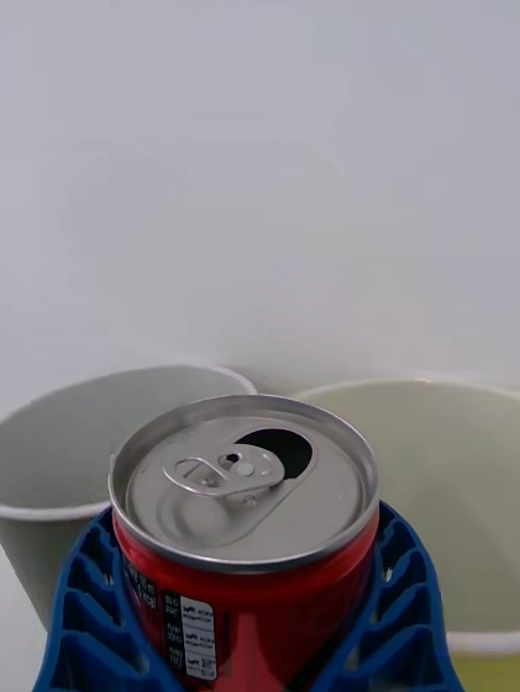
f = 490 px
Q: Estimate how far from the lens the gray bin at column 69, row 471 is. (Unit: inches)
A: 15.4
Q: Estimate how far from the lens the surface at column 67, row 188 is. (Unit: inches)
A: 16.8
Q: Estimate how far from the lens the surface at column 357, row 201 is. (Unit: inches)
A: 13.4
Q: Estimate how far from the lens the surface at column 298, row 104 is. (Unit: inches)
A: 12.9
Q: Estimate how far from the lens the surface at column 35, row 112 is. (Unit: inches)
A: 16.2
